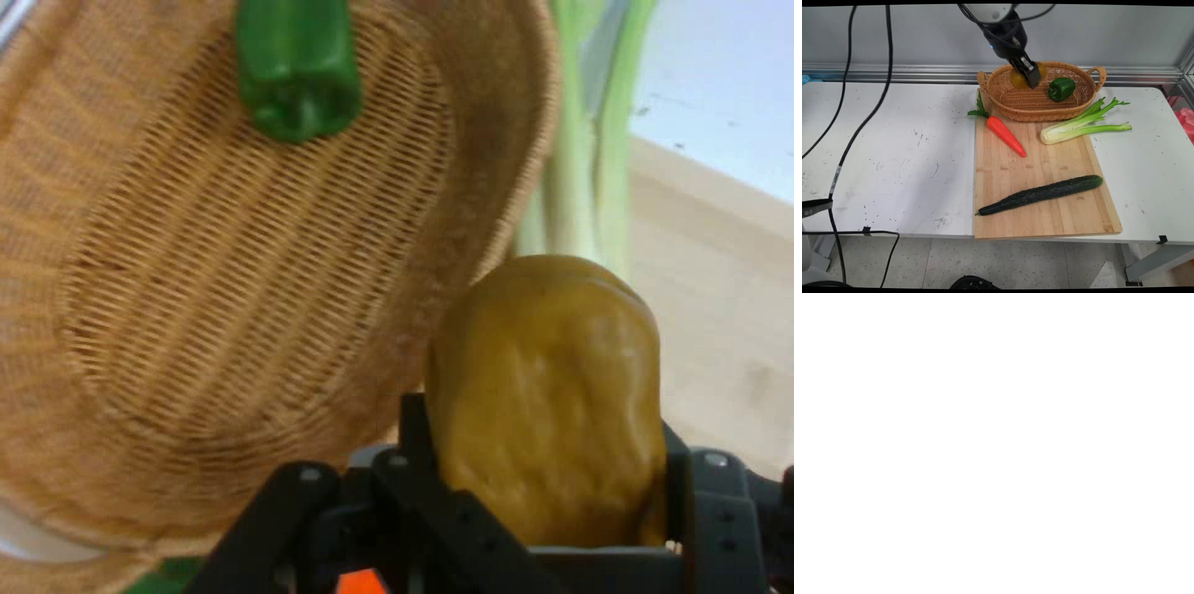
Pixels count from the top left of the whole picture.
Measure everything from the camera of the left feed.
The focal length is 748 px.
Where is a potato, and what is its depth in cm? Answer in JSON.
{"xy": [546, 397], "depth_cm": 13.8}
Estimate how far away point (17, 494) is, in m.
0.345
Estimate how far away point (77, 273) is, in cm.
41.1
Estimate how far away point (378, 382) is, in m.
0.391
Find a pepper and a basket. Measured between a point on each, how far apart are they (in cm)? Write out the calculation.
Pepper: at (297, 60), depth ≈ 36.8 cm
Basket: at (247, 310), depth ≈ 40.8 cm
Offset in the image plane ≈ 12.7 cm
Depth offset = 40.8 - 36.8 = 4.0 cm
Distance = √(offset in the image plane² + depth offset²) = √(12.7² + 4.0²) = 13.3 cm
